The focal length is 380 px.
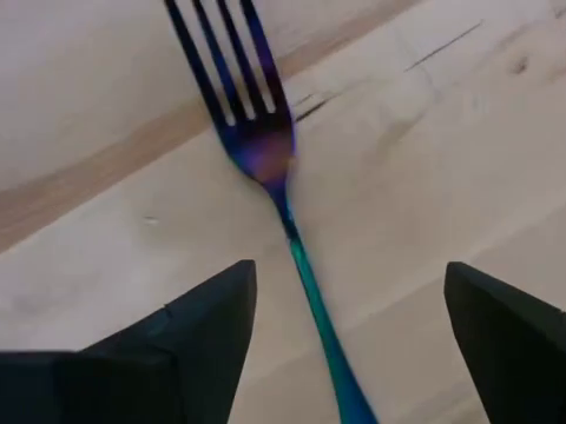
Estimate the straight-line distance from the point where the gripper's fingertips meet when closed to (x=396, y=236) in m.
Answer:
0.039

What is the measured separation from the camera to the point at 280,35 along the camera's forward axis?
122 mm

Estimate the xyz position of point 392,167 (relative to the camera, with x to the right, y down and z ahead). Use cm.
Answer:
(3.9, -1.6, 13.3)

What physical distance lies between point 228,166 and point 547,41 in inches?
4.70

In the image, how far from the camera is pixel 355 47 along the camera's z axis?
0.123 metres

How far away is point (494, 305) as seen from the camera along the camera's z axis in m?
0.076

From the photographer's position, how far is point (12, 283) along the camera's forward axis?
5.46 inches

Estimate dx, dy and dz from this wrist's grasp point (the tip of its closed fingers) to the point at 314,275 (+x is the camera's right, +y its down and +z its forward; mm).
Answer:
(-10, 3, 34)

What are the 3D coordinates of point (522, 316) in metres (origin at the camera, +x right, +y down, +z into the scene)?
(0.046, 0.020, 0.068)

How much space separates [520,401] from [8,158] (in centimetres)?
15.5

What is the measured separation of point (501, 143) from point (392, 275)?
0.063 m

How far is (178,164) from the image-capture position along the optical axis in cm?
13.1

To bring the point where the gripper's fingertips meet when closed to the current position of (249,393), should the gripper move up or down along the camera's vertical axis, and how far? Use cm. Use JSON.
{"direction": "down", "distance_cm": 5.2}

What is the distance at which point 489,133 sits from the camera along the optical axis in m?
0.131

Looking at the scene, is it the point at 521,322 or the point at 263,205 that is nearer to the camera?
the point at 521,322

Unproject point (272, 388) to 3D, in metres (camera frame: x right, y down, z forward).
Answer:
(-0.004, 0.070, 0.151)

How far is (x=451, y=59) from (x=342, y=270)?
0.273ft

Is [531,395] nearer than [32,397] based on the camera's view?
No

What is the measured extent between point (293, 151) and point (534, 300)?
84mm

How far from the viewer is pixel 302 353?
0.149 meters

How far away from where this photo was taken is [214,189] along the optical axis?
133 mm

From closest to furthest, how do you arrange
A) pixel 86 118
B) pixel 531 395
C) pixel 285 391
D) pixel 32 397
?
pixel 32 397, pixel 531 395, pixel 86 118, pixel 285 391

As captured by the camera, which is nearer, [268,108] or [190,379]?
[190,379]

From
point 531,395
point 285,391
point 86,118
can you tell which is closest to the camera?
point 531,395

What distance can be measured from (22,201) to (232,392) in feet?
0.314

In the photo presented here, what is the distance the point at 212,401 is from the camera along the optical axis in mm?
76

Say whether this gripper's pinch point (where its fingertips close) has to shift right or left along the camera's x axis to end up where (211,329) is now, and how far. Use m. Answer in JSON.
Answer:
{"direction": "left", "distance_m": 0.035}
